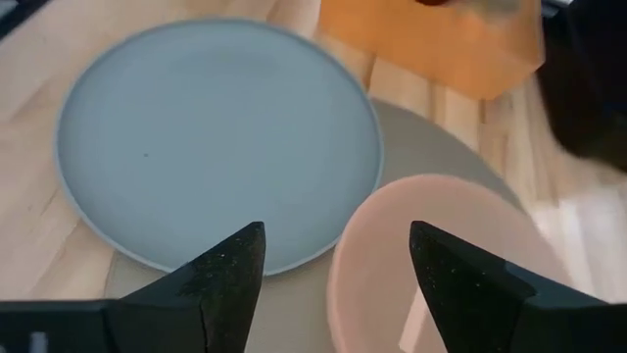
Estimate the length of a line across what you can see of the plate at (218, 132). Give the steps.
Physical size ≈ 26.5 cm
Opposite edges: (56, 141), (381, 150)
Apparent size = √((381 - 56)² + (150 - 141)²) = 325 px
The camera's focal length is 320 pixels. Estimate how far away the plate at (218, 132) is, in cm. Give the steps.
Distance from the camera = focal length × physical size / apparent size = 320 × 26.5 / 325 = 26.1 cm
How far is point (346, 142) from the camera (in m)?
0.301
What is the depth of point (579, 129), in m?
0.364
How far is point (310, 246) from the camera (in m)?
0.242
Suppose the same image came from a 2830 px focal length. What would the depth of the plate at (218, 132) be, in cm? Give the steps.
Distance from the camera = focal length × physical size / apparent size = 2830 × 26.5 / 325 = 230.8 cm
